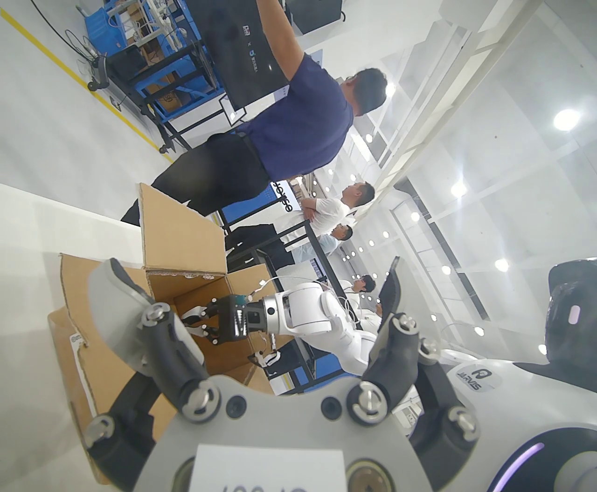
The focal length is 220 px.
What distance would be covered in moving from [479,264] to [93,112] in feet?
22.12

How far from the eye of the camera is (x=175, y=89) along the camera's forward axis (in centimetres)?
249.1

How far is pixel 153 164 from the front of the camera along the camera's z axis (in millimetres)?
2173

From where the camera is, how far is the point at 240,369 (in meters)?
0.52

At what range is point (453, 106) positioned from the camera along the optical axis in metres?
4.14

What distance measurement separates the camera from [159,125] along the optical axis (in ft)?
8.50

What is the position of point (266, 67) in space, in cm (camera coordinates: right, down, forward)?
(-20.3, -192.9, 228.7)

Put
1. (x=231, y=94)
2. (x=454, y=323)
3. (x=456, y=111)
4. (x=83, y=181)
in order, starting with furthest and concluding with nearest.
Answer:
(x=454, y=323) > (x=456, y=111) > (x=231, y=94) > (x=83, y=181)

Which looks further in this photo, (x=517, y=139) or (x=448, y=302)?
(x=448, y=302)

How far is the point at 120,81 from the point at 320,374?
2926 millimetres

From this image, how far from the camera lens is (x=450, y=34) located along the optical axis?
3.32 meters

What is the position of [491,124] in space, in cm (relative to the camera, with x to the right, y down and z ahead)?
(380.5, -231.0, 382.0)

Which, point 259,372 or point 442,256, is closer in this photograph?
point 259,372

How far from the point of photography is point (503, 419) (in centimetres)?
31.3

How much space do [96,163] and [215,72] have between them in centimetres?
168.6

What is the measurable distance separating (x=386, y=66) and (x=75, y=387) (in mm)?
5901

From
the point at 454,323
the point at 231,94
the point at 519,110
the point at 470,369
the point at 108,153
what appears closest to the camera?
the point at 470,369

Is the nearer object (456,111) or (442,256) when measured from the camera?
(456,111)

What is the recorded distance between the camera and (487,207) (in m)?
4.31

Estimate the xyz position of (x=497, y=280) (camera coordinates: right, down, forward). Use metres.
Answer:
(4.532, 0.647, 4.532)

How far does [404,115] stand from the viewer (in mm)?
4484

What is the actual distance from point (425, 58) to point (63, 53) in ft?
17.43

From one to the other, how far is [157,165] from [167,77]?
3.478 feet
